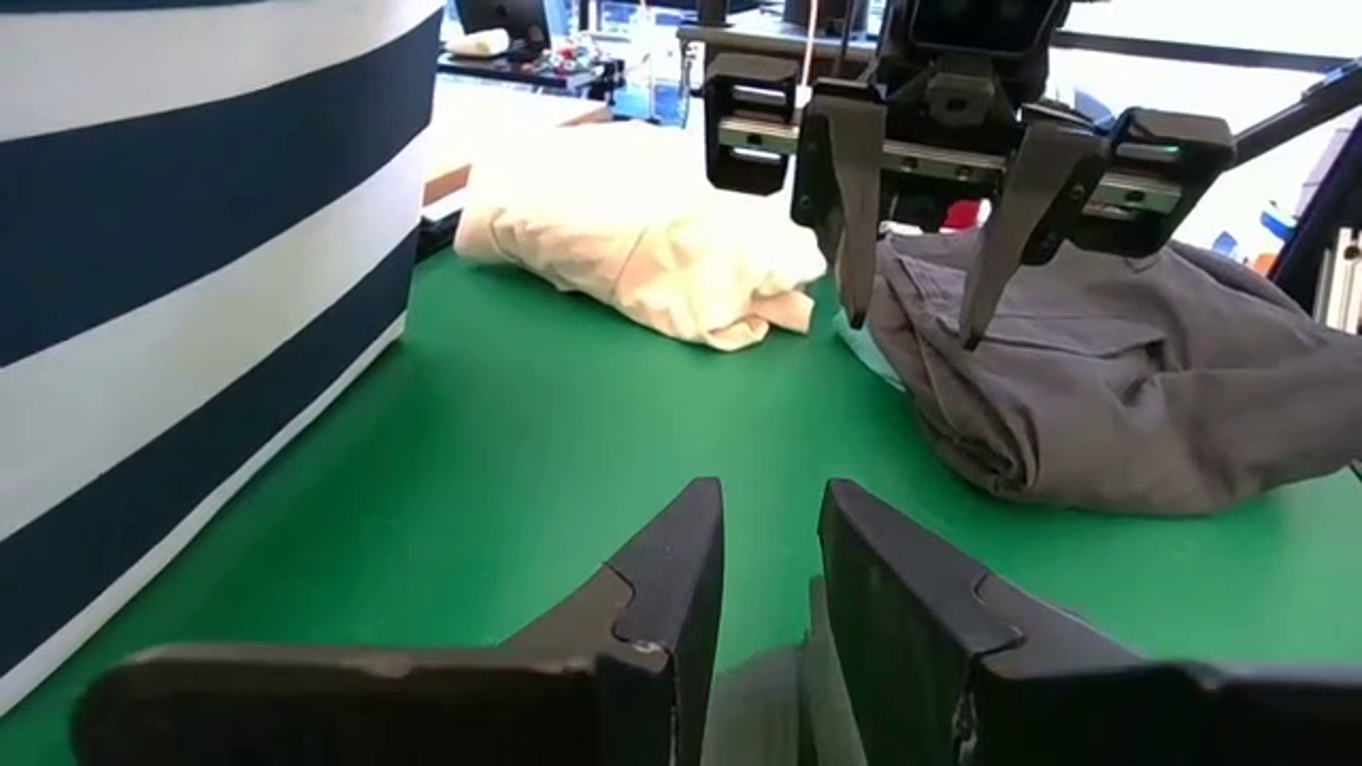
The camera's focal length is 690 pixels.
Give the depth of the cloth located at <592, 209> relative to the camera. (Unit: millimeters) Approximately 539 mm.
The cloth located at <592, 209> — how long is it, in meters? My estimate is 0.297 m.
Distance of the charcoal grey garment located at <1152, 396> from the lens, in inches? 15.6 in, roughly.
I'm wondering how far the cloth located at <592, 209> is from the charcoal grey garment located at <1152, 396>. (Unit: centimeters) Straight line: 40.0 cm.
